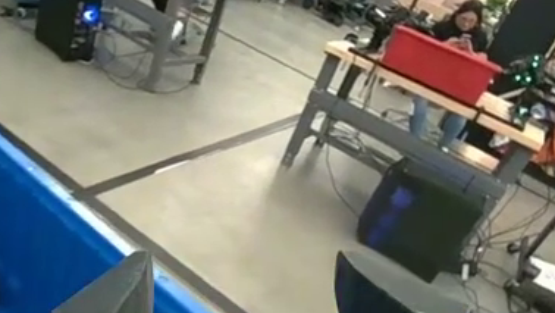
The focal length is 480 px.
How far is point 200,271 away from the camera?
81.47 inches

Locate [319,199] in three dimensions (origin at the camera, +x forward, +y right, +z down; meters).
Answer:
(3.050, 0.251, 0.268)

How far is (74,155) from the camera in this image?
2492 millimetres

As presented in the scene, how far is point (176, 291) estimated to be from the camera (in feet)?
1.322

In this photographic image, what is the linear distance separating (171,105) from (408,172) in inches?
70.51

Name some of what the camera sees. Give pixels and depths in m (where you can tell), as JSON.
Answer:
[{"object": "red tub", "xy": [445, 59], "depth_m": 2.657}, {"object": "person", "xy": [466, 22]}]

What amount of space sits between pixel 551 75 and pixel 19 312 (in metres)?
3.113

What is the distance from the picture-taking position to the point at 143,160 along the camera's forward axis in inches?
106.42

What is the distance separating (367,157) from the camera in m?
3.161

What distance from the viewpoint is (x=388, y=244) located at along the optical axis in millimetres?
2716

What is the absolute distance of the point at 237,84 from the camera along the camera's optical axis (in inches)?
172.94

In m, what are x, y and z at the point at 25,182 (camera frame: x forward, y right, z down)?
(0.467, -0.262, 0.027)

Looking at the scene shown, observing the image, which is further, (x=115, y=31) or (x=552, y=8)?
(x=552, y=8)

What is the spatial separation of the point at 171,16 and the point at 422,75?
1.793 m

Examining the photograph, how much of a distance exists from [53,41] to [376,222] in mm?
2726

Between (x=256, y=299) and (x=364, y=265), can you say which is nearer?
(x=364, y=265)

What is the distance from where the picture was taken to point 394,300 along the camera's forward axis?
0.084 meters

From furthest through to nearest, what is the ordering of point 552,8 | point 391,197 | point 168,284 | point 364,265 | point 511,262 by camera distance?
1. point 552,8
2. point 511,262
3. point 391,197
4. point 168,284
5. point 364,265
